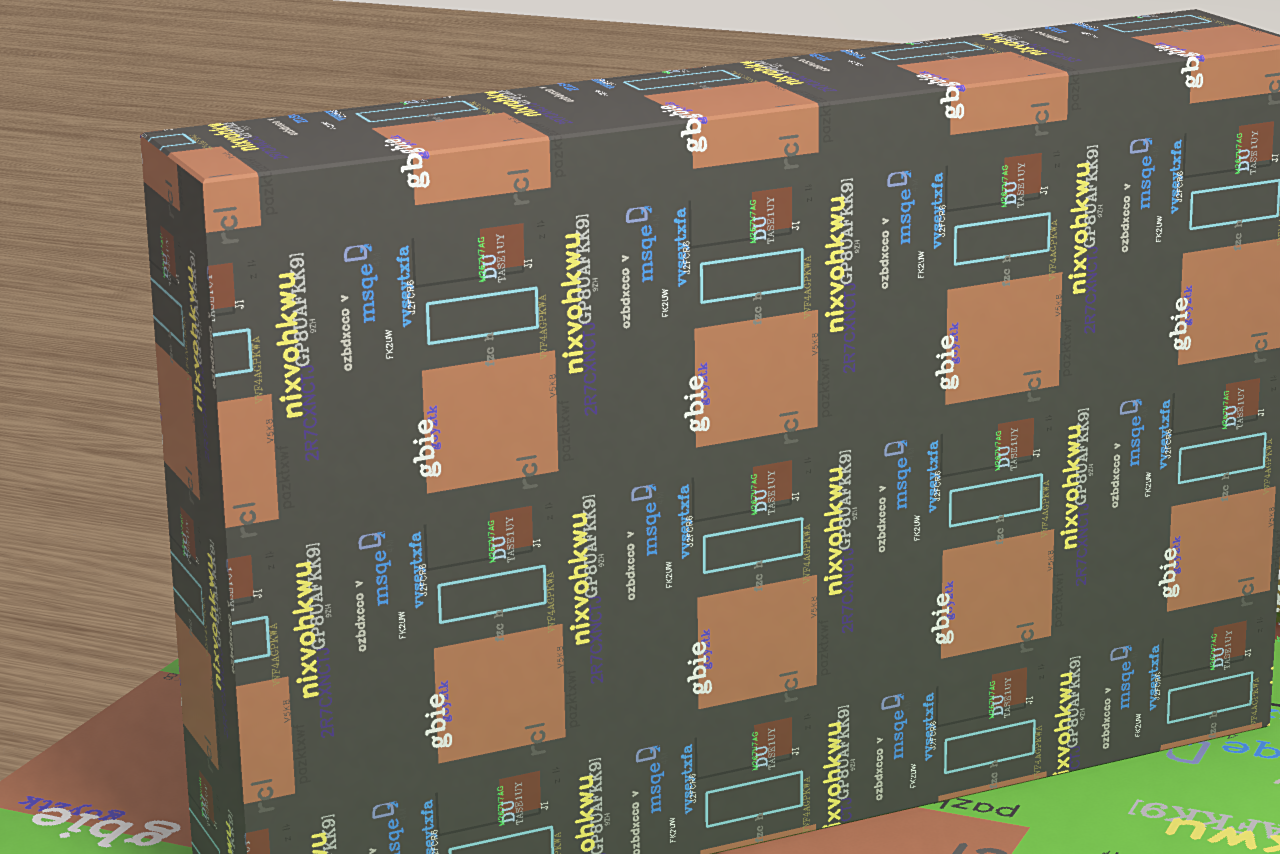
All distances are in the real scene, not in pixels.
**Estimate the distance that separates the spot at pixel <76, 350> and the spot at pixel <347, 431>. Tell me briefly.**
I get 3.327 m.

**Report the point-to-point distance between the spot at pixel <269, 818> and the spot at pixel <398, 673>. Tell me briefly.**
My estimate is 0.047 m.

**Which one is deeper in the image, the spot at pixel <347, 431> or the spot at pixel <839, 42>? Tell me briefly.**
That's the spot at pixel <839, 42>.

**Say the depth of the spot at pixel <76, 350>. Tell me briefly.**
Roughly 3.972 m.

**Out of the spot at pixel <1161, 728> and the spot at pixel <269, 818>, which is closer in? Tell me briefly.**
The spot at pixel <269, 818>, by the look of it.

